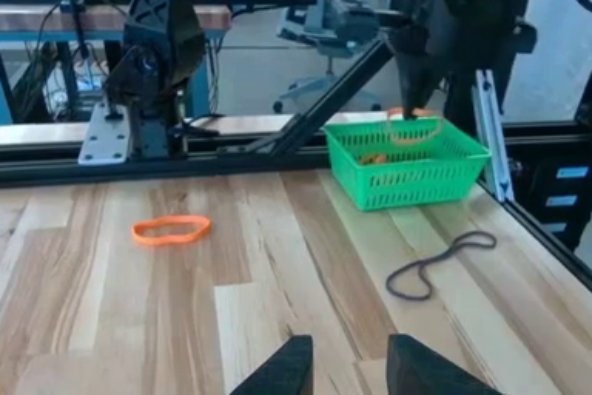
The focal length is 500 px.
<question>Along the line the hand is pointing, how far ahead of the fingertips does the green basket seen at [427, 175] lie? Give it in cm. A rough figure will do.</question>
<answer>41</answer>
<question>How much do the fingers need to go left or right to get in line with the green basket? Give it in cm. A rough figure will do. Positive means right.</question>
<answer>11</answer>
